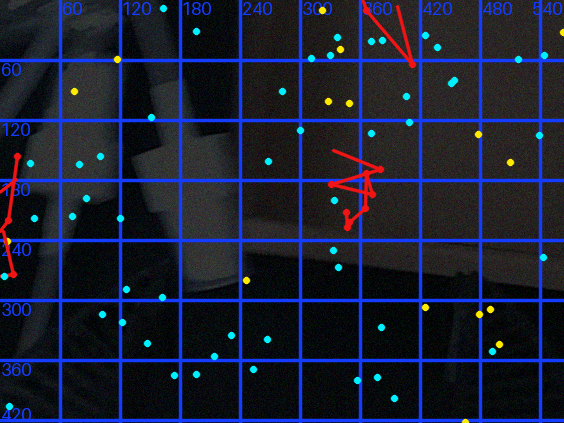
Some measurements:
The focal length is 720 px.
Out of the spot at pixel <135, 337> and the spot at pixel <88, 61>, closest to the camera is the spot at pixel <135, 337>.
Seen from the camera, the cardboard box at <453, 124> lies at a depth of 20.9 cm.
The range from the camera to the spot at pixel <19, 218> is 20.5 cm.
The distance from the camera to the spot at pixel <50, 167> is 19.9 cm.
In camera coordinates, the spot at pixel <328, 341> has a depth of 21.2 cm.
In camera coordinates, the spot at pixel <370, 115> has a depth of 20.8 cm.
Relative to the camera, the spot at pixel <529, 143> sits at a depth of 21.0 cm.
